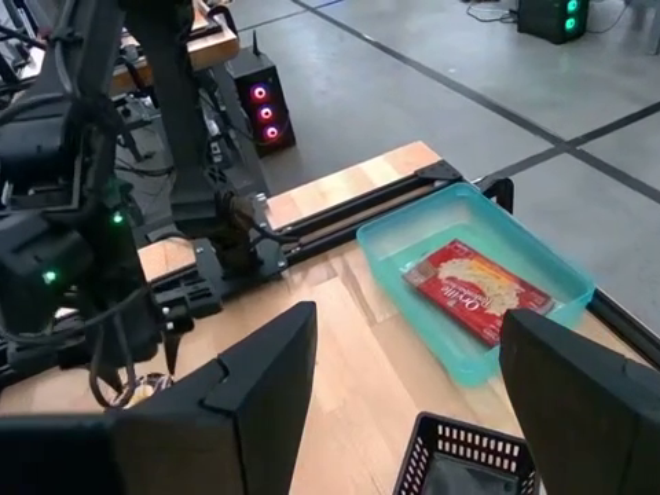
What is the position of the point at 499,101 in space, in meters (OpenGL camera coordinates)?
(1.045, 0.899, -2.644)

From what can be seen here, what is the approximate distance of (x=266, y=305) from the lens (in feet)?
2.073

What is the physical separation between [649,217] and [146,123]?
103.92 inches

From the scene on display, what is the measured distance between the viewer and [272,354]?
76 mm

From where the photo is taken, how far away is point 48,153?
34.7 centimetres

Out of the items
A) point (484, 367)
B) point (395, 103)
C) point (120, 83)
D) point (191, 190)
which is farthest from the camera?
point (395, 103)

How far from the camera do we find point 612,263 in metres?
1.604

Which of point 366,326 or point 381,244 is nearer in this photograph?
point 366,326

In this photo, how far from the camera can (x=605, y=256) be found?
5.376 ft

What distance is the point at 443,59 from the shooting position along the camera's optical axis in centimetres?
322.5

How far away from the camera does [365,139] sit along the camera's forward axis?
102.53 inches

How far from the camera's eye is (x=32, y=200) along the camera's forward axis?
344 mm

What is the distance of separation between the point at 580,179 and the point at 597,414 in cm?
225.3

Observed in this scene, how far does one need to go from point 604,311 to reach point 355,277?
0.319 m

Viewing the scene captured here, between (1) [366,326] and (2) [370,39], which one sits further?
(2) [370,39]

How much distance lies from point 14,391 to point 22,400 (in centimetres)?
2.6

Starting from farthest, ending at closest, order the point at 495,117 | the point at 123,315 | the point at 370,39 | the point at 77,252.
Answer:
the point at 370,39, the point at 495,117, the point at 123,315, the point at 77,252

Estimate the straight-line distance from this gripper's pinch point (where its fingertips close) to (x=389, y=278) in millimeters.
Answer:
471

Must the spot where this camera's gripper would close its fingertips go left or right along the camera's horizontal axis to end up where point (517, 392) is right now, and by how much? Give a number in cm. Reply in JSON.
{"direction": "right", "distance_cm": 1.9}

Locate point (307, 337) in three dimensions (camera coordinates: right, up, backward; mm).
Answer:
(-4, -19, -93)

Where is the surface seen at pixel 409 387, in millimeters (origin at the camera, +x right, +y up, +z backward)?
(89, -156, -493)

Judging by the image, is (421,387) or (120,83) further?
(120,83)

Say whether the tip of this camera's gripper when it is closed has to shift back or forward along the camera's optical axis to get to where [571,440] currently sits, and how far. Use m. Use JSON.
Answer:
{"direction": "back", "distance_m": 0.037}

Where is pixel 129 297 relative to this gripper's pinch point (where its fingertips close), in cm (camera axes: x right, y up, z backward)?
(-19.0, -2.5, -29.0)

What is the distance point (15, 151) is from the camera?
34.8 cm

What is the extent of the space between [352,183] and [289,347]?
732 mm

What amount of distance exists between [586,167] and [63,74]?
2.223 metres
